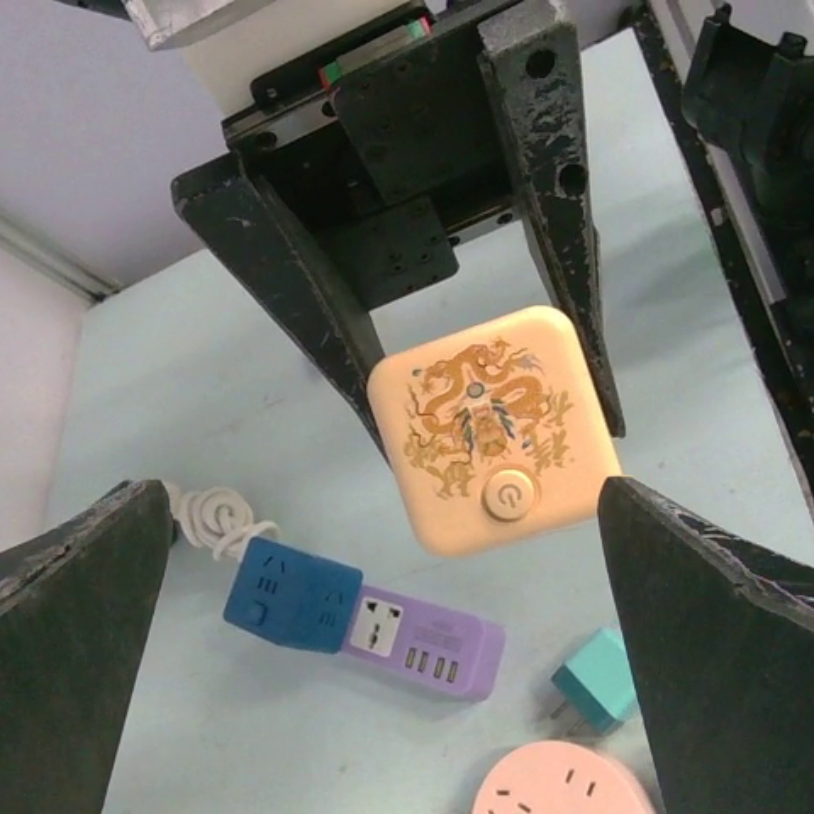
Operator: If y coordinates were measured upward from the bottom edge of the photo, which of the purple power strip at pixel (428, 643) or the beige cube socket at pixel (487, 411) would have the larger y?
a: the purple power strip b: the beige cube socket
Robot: b
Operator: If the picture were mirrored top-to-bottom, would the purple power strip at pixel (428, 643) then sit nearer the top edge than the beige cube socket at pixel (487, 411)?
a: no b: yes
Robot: b
